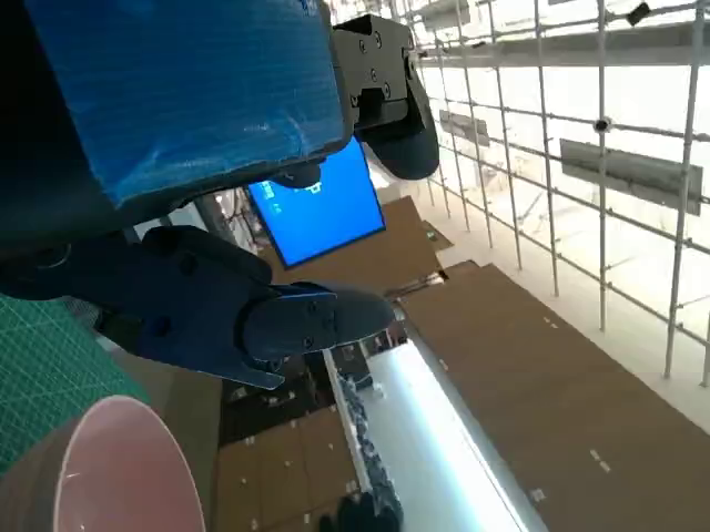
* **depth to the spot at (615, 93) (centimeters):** 296.5
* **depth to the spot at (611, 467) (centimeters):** 221.2
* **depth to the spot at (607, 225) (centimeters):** 339.5
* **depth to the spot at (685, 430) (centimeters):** 229.0
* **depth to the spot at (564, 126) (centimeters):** 350.7
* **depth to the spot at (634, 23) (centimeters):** 259.5
